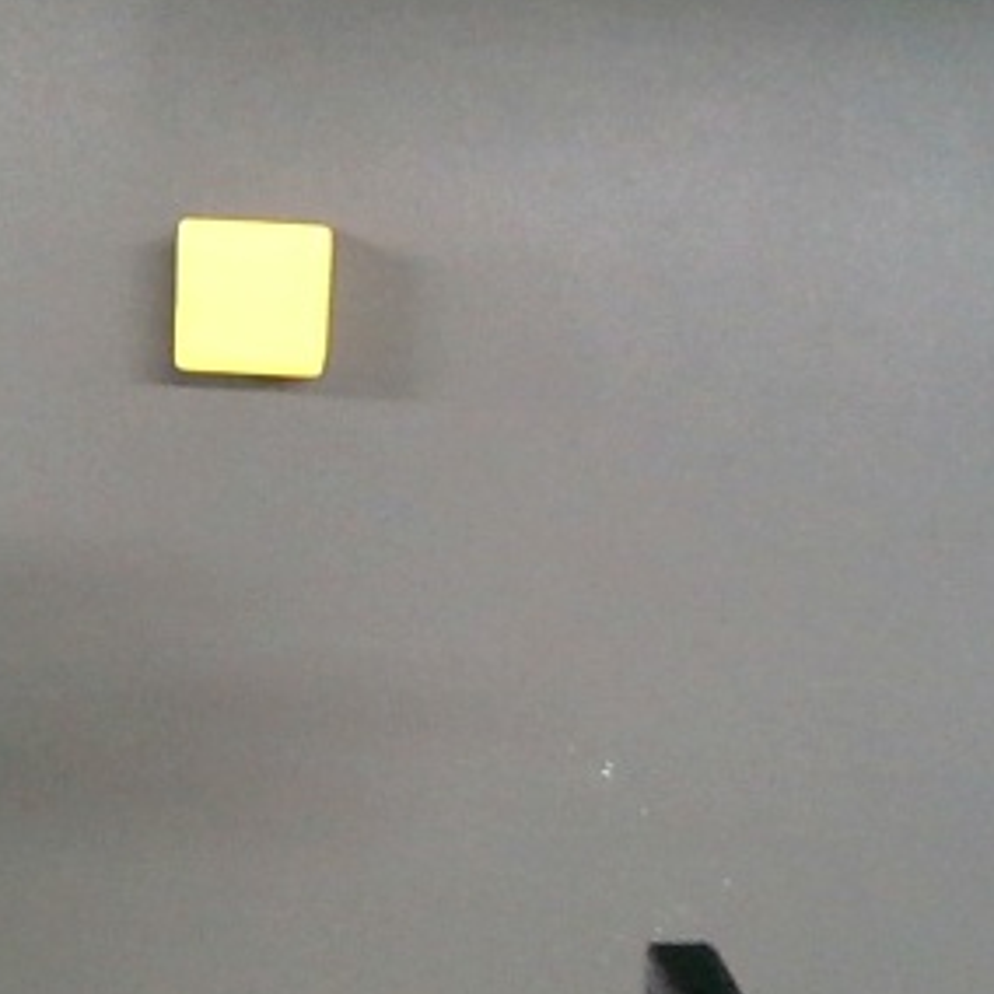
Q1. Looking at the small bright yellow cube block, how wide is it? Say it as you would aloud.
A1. five centimetres

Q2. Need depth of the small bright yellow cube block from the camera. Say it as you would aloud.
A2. forty-six centimetres

